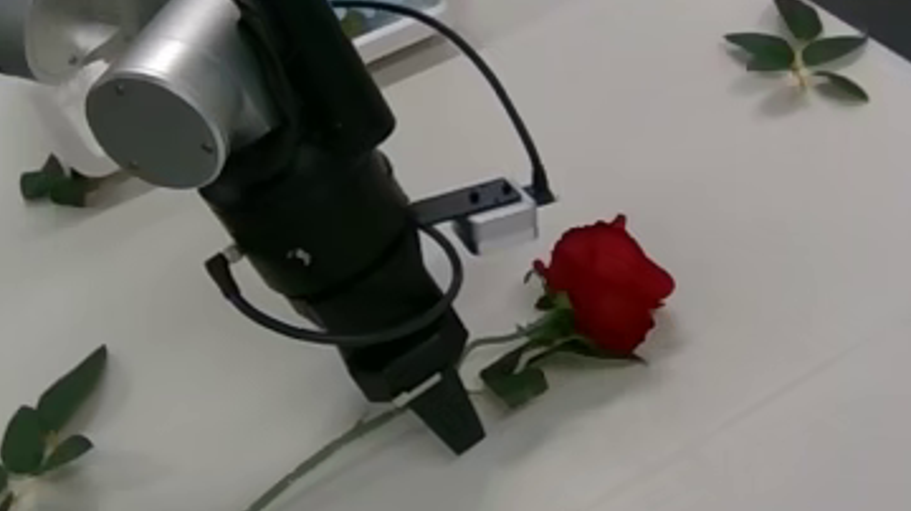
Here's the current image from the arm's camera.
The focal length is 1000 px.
The segment joining the red flower @ (611,287) and the green stem @ (378,421) has a length of 16.3 centimetres.
